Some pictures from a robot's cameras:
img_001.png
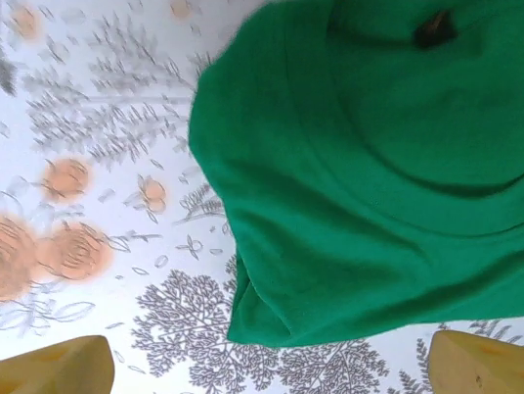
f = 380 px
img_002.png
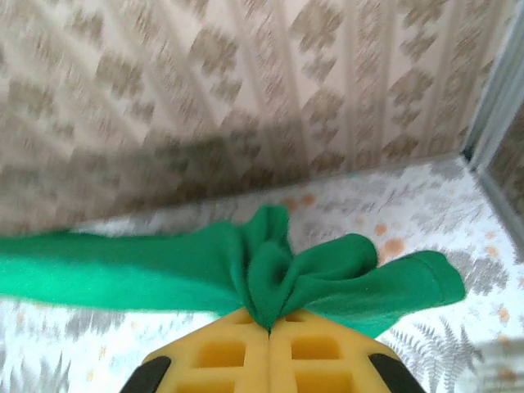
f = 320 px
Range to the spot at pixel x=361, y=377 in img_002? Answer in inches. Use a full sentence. In camera coordinates, the spot at pixel x=361, y=377 in img_002 has a depth of 2.2 inches.
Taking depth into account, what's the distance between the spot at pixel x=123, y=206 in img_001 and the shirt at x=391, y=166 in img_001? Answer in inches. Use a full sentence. The straight-line distance between the spot at pixel x=123, y=206 in img_001 and the shirt at x=391, y=166 in img_001 is 5.3 inches.
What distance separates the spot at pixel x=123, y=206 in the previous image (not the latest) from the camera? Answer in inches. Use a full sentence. From the lens, the spot at pixel x=123, y=206 in the previous image (not the latest) is about 7.9 inches away.
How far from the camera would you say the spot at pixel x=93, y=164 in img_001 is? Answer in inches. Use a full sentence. The estimated depth of the spot at pixel x=93, y=164 in img_001 from the camera is 7.8 inches.
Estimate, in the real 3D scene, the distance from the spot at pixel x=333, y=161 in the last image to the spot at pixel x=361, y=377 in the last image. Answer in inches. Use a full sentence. distance from the spot at pixel x=333, y=161 in the last image to the spot at pixel x=361, y=377 in the last image is roughly 23.4 inches
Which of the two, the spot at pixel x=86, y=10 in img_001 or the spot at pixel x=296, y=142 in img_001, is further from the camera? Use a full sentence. Out of the spot at pixel x=86, y=10 in img_001 and the spot at pixel x=296, y=142 in img_001, the one further from the camera is the spot at pixel x=86, y=10 in img_001.
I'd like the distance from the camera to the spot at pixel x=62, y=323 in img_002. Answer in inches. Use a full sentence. The spot at pixel x=62, y=323 in img_002 is at a depth of 22.5 inches.
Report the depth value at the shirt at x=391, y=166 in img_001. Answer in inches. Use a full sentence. From the lens, the shirt at x=391, y=166 in img_001 is about 6.6 inches away.
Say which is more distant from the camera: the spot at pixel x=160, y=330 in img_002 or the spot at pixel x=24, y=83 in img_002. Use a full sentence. For the spot at pixel x=160, y=330 in img_002 versus the spot at pixel x=24, y=83 in img_002, the deeper object is the spot at pixel x=160, y=330 in img_002.
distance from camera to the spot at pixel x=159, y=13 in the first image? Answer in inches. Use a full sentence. The spot at pixel x=159, y=13 in the first image is at a depth of 7.9 inches.
